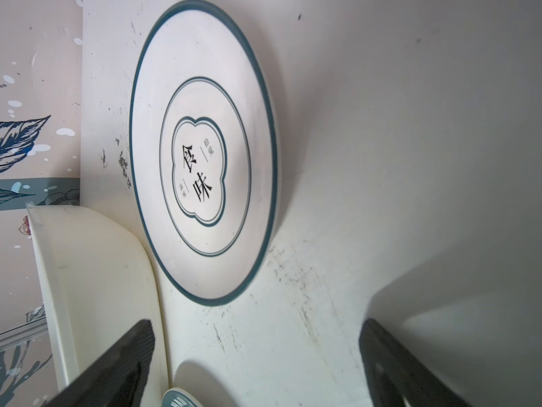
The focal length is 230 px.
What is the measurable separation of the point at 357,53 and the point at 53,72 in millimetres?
491

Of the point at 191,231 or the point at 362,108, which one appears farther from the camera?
the point at 191,231

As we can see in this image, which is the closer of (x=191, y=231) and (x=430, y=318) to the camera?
(x=430, y=318)

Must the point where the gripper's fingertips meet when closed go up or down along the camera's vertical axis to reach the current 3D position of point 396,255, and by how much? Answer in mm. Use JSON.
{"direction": "up", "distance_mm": 31}

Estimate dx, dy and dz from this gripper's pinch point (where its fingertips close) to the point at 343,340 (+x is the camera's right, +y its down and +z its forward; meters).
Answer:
(0.041, 0.011, 0.016)

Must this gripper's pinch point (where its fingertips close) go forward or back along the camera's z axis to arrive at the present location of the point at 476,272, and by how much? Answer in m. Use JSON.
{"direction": "back", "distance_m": 0.018}

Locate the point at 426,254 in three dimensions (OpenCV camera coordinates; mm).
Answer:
(55, 17, 85)

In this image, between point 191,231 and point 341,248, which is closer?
point 341,248

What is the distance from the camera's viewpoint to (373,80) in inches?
3.43

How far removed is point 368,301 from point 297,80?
97 millimetres

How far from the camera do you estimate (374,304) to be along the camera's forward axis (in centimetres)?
9.9

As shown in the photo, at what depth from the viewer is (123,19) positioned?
223mm

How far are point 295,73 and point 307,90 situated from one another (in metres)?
0.010

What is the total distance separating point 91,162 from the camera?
39.2cm

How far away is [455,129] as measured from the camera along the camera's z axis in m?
0.075

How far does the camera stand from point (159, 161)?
203 mm

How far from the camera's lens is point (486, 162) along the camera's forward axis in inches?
2.82

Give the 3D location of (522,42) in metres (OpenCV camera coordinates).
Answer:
(0.066, -0.040, 0.064)

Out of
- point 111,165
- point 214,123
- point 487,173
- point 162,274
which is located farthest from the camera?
point 111,165

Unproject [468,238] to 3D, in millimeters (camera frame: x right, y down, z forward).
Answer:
(62, 10, 77)

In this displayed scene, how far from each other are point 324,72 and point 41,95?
503 mm

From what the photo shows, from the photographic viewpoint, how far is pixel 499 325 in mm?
75

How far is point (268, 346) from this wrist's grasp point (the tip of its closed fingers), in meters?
0.062

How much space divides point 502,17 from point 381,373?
0.351 feet

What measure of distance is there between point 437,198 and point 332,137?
4.3cm

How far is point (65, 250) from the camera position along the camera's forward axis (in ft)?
0.630

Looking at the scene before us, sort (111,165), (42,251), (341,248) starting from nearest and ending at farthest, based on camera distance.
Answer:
(341,248)
(42,251)
(111,165)
